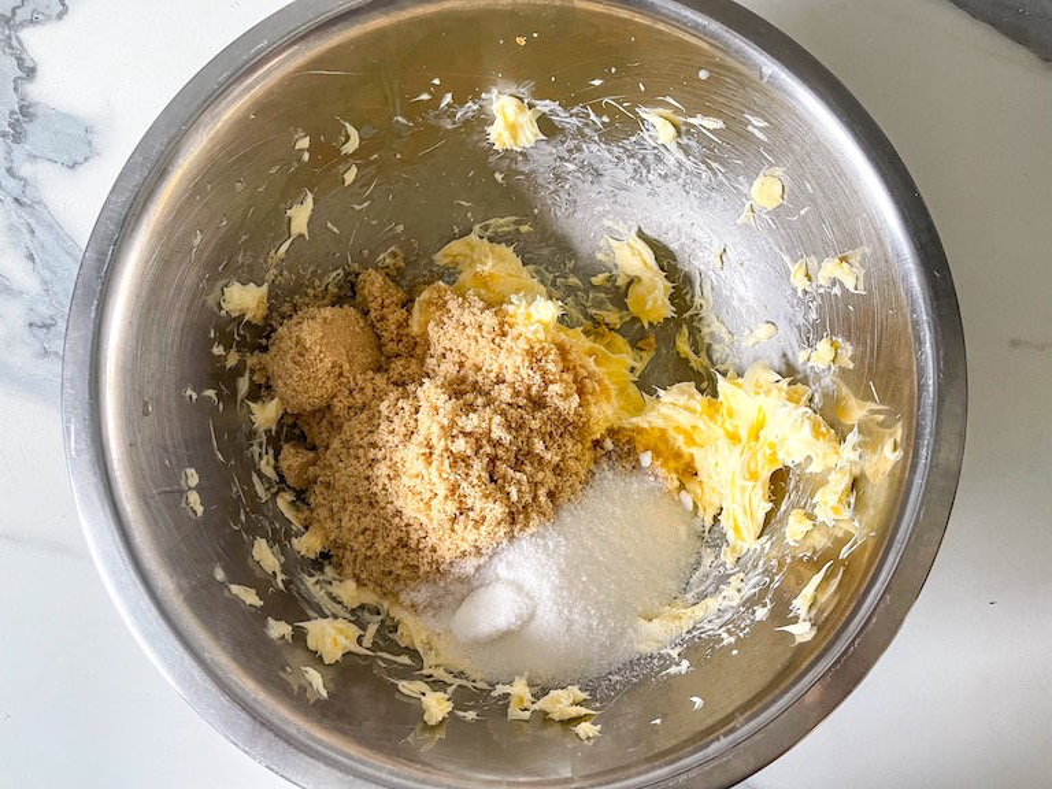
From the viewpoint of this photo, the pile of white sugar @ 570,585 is 37.6 centimetres away.
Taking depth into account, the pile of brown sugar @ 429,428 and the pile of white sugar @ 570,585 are 6.4 centimetres apart.
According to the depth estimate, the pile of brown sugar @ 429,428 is 36.6 centimetres from the camera.
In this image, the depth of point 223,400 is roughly 36.9 centimetres.
